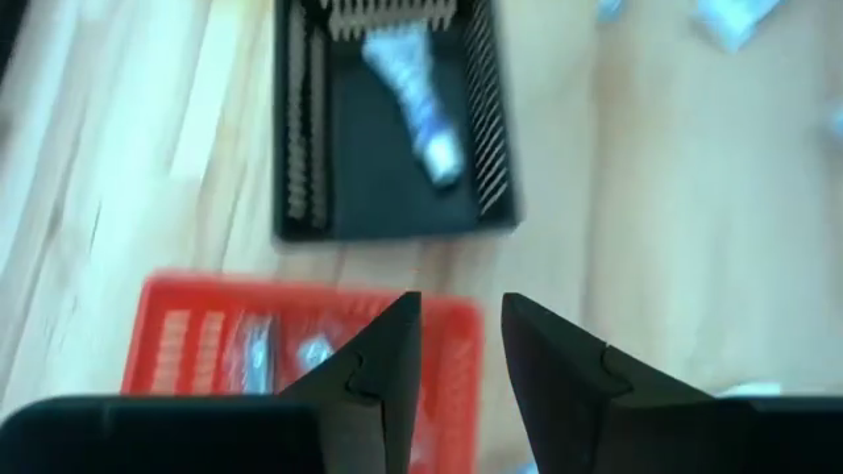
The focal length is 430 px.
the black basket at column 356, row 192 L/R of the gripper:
left
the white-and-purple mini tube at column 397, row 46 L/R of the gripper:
left
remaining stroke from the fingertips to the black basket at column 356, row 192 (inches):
6
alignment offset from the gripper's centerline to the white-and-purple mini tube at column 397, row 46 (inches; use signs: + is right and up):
-1, 3
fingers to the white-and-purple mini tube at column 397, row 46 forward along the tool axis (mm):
179
